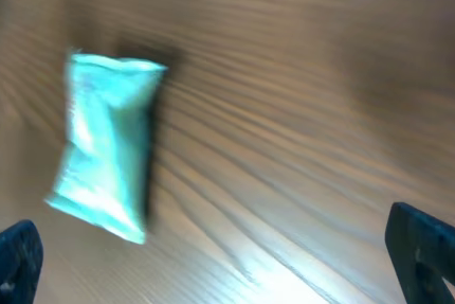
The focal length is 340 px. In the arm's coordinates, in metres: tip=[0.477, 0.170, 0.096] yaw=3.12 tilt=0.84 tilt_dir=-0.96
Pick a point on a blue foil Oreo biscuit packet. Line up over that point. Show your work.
Blue foil Oreo biscuit packet: at (98, 190)
Where the gripper would land: (312, 219)
Offset right in the picture ≈ -0.136 m
Offset up in the picture ≈ 0.014 m
Picture right, in the arm's axes = (cos(yaw), sin(yaw)) = (cos(3.12), sin(3.12)) = (-1.000, 0.022)
Picture up, in the arm's axes = (-sin(yaw), cos(yaw)) = (-0.022, -1.000)
Move = offset right × picture right + offset up × picture up = -0.136 × (-1.000, 0.022) + 0.014 × (-0.022, -1.000) = (0.136, -0.017) m
Target = tip + move = (0.477, 0.170) + (0.136, -0.017) = (0.613, 0.153) m
Distance to move = √(0.136² + (-0.017)²) = 0.137 m
Lined up before moving (within 0.02 m)? 0.137 ≥ 0.02, so no
